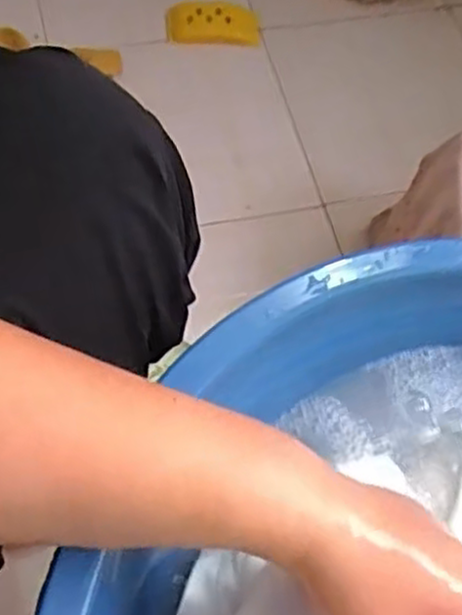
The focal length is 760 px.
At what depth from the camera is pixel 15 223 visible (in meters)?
0.389

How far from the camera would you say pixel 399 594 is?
0.320 m

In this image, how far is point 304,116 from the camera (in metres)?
1.018

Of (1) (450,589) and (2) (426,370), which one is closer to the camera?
(1) (450,589)

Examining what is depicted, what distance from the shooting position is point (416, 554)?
0.333m

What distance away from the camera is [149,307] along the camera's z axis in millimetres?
421

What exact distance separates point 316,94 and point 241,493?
0.832 m

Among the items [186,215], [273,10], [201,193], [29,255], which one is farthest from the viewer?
[273,10]

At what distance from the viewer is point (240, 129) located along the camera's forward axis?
98.5 cm

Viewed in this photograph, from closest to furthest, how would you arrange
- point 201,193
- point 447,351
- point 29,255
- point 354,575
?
point 354,575 < point 29,255 < point 447,351 < point 201,193

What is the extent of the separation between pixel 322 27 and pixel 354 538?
36.77 inches

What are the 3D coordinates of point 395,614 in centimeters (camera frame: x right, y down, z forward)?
(6.6, 12.3, 31.9)

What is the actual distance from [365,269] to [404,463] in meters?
0.121

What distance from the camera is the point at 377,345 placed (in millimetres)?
471

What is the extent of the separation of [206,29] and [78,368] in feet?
2.676

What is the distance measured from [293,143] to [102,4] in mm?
364

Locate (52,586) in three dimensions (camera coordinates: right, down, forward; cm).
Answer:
(-7.9, 12.2, 34.7)

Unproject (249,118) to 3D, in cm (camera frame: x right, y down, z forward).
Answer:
(2.5, -25.5, 99.6)

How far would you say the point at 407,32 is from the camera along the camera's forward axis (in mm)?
1106

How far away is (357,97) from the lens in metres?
1.064

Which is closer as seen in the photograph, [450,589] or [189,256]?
[450,589]

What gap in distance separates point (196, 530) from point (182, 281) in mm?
143
